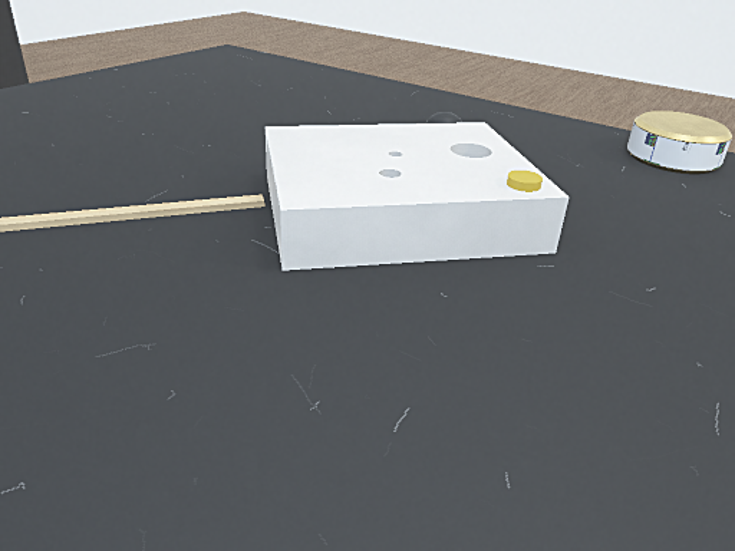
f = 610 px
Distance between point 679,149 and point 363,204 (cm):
33.8 cm
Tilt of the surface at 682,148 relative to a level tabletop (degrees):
89 degrees
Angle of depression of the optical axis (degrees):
32 degrees
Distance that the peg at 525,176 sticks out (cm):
0.6 cm
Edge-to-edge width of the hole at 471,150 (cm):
3.2 cm
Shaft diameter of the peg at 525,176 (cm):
2.3 cm
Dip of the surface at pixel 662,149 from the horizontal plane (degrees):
90 degrees
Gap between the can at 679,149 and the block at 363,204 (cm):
16.0 cm
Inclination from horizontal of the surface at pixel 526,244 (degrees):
90 degrees
